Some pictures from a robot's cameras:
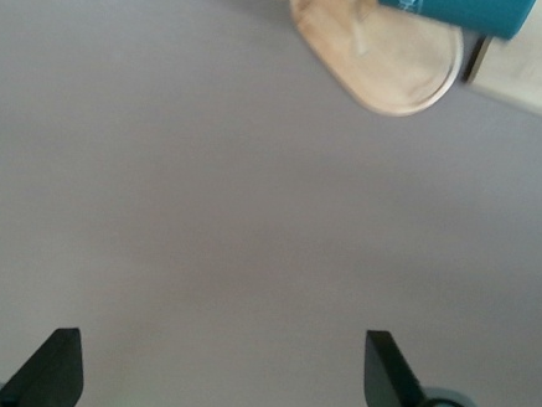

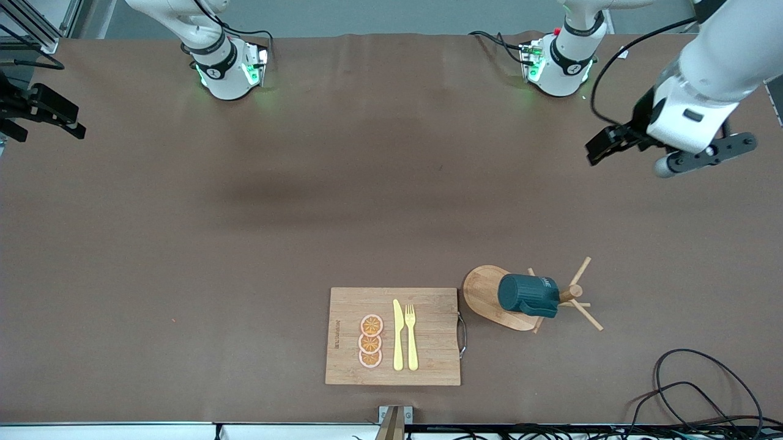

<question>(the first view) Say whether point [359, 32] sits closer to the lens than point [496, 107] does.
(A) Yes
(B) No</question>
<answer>(A)</answer>
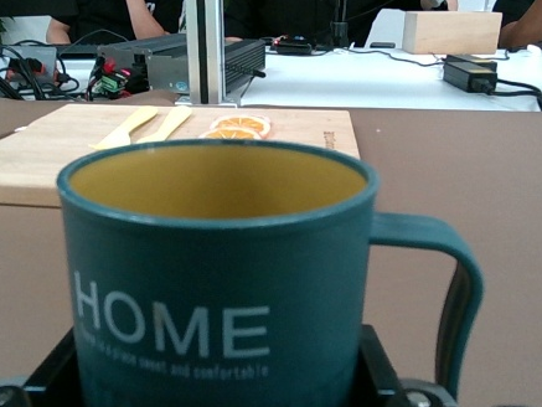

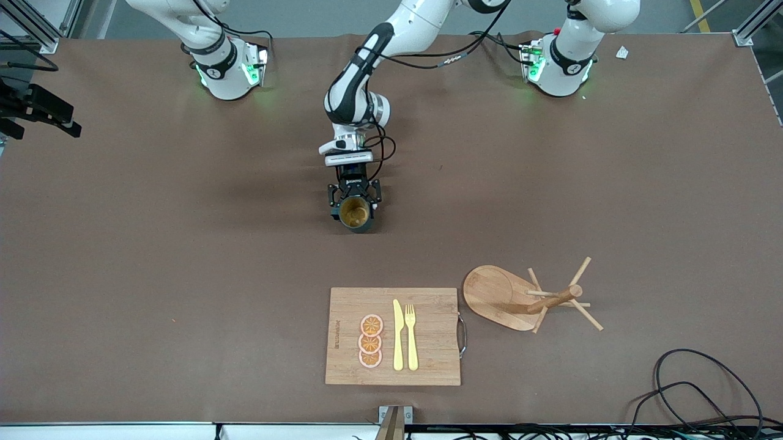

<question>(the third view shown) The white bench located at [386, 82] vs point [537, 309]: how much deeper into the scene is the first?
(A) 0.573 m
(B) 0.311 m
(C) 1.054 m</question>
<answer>(A)</answer>
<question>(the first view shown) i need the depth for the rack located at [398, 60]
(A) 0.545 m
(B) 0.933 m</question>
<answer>(A)</answer>
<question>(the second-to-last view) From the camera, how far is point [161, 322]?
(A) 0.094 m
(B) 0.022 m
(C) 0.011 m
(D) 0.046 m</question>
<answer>(A)</answer>
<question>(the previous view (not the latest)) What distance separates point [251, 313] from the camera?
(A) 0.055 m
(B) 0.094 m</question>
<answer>(B)</answer>
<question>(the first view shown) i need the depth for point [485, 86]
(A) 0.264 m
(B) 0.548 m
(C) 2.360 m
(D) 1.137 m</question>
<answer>(B)</answer>
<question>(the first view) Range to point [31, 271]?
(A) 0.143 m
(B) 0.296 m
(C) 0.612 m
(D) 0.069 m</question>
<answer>(C)</answer>
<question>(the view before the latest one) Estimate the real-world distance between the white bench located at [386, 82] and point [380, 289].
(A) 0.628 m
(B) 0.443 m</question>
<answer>(A)</answer>
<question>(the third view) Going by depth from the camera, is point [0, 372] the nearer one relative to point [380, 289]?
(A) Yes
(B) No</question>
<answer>(A)</answer>
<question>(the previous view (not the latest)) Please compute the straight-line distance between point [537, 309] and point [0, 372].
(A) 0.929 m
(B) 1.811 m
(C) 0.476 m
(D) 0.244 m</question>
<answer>(D)</answer>
